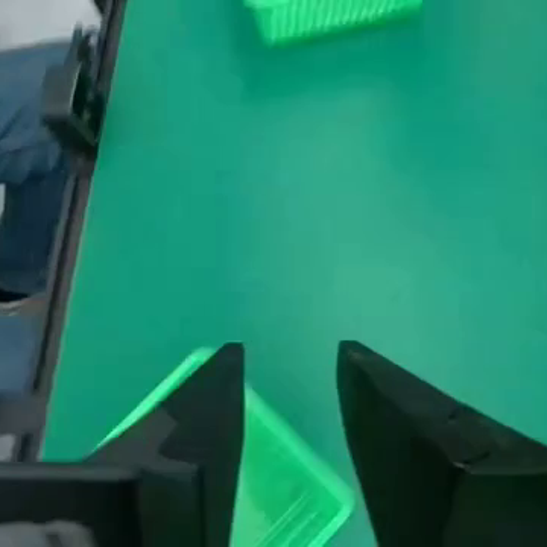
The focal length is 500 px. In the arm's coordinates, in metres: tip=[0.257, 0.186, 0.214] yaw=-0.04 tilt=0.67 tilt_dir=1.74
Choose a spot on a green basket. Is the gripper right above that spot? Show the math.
Green basket: pixel (286, 29)
Where the gripper would land: (315, 406)
Error right in the image ≈ -0.010 m
Error up in the image ≈ 0.274 m
Image right, in the arm's axes = (cos(yaw), sin(yaw)) = (cos(-0.04), sin(-0.04)) = (0.999, -0.040)
Image up, in the arm's axes = (-sin(yaw), cos(yaw)) = (0.040, 0.999)
Move = error right × image right + error up × image up = -0.010 × (0.999, -0.040) + 0.274 × (0.040, 0.999) = (0.001, 0.274) m
New position = tip + move = (0.257, 0.186) + (0.001, 0.274) = (0.258, 0.460) m
Length of the move = √(0.001² + 0.274²) = 0.274 m
Lined up (within 0.02 m)? 0.274 ≥ 0.02, so no
